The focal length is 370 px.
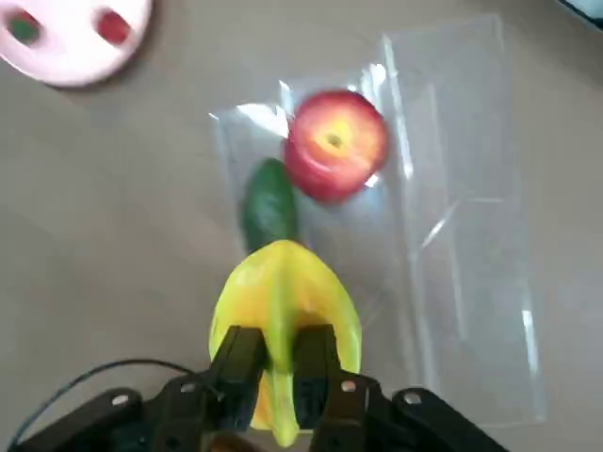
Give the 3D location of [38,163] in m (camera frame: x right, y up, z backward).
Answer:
(-0.318, 0.080, -0.431)

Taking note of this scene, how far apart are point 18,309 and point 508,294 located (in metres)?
0.592

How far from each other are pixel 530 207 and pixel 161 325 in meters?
0.444

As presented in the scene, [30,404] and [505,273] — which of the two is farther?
[30,404]

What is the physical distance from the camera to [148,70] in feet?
1.331

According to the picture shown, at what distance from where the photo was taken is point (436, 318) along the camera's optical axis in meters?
0.412

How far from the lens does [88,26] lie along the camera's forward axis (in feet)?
1.311

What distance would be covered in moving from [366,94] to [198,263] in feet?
0.878

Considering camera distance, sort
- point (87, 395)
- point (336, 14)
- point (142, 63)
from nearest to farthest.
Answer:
point (336, 14)
point (142, 63)
point (87, 395)

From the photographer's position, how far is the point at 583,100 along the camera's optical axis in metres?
0.370

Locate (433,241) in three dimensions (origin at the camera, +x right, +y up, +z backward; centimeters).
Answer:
(14.3, -1.3, -40.2)

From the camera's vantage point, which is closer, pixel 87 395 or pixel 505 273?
pixel 505 273

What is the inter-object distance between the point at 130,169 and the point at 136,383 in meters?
0.267

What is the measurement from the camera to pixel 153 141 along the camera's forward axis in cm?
41.6

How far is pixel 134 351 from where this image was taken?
0.451m

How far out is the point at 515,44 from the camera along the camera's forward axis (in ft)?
1.214

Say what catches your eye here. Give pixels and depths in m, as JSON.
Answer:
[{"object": "dark green fruit", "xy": [270, 201], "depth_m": 0.328}, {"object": "yellow star fruit", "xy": [284, 301], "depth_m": 0.149}, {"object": "red apple", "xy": [336, 143], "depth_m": 0.242}]

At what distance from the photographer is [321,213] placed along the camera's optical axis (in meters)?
0.408
